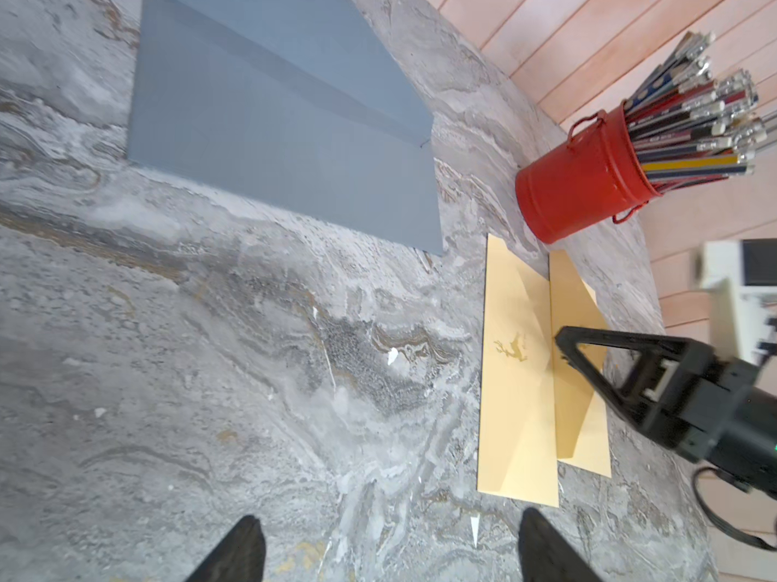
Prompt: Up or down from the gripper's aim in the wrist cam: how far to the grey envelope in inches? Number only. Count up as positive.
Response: +3.7

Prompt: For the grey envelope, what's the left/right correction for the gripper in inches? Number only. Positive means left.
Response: +2.9

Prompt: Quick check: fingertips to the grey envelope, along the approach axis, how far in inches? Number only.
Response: 8.2

